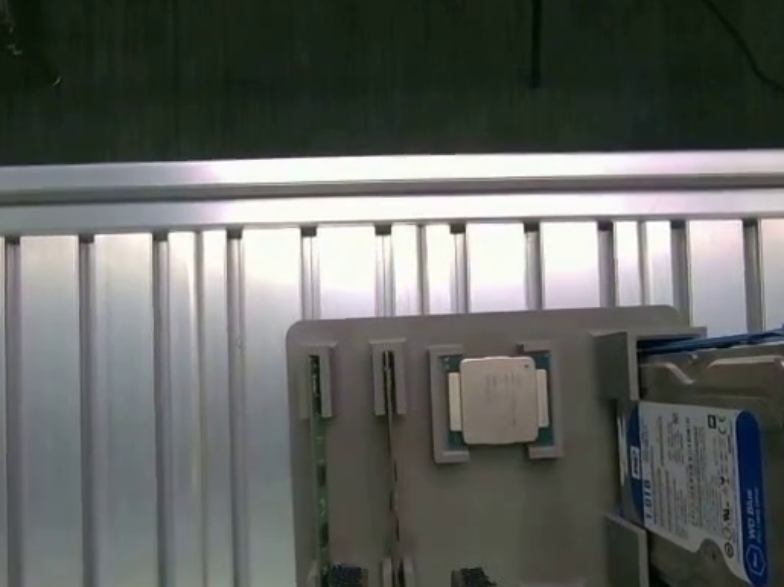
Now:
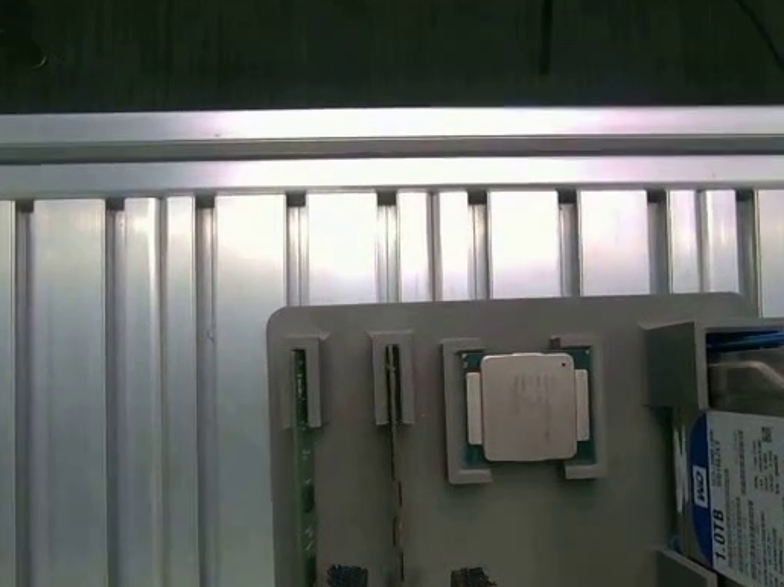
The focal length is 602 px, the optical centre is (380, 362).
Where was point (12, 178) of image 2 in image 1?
[75, 216]
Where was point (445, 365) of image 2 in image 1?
[431, 367]
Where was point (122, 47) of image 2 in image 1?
[132, 65]
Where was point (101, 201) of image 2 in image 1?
[148, 234]
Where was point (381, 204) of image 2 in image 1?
[378, 235]
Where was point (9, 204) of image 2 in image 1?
[73, 237]
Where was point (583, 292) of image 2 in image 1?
[545, 306]
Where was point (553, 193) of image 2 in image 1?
[520, 225]
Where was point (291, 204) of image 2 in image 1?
[305, 235]
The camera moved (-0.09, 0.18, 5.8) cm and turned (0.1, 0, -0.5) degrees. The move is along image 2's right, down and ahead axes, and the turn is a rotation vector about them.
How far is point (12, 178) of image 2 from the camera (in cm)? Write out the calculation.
In image 1: (75, 216)
Lens distortion: small
Corrected for the turn = (75, 216) rotated by (-0.1, 0, 0.5) degrees = (76, 214)
Disparity in x = 76 - 12 = 64 px
Pixels from centre = 76 - 380 = -304 px
Depth = (focal length * move right - pixels from centre * move ahead) / disparity = (602 * (-0.09) - (-304) * 5.8) / 64 = (-54.18 - (-1763.2)) / 64 = 1709.02 / 64 = 26.7 cm
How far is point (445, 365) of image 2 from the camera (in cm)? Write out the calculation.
In image 1: (431, 367)
Lens distortion: small
Corrected for the turn = (431, 367) rotated by (-0.1, 0, 0.5) degrees = (431, 368)
Disparity in x = 431 - 445 = -14 px
Pixels from centre = 431 - 380 = 51 px
Depth = (focal length * move right - pixels from centre * move ahead) / disparity = (602 * (-0.09) - 51 * 5.8) / (-14) = (-54.18 - 295.8) / (-14) = -349.98 / (-14) = 25.0 cm
